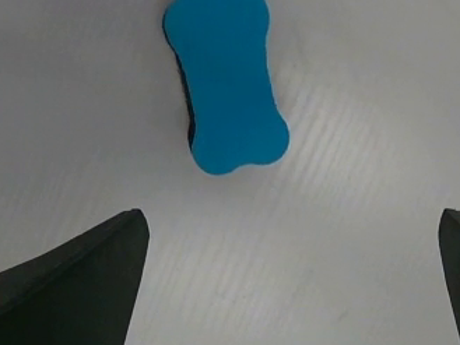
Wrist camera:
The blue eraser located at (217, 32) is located 93 millimetres from the end effector's fingertips.
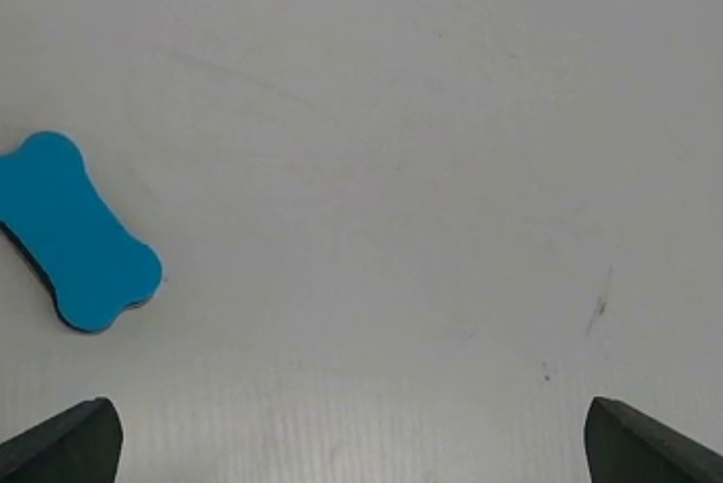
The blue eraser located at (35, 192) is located 189 millimetres from the end effector's fingertips.
